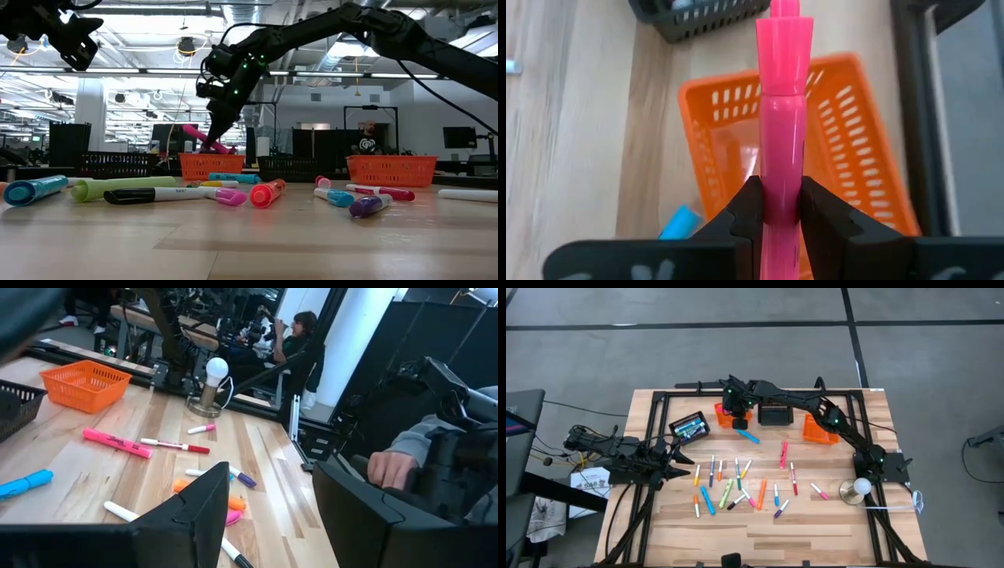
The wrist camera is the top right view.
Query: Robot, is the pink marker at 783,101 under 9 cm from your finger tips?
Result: Yes
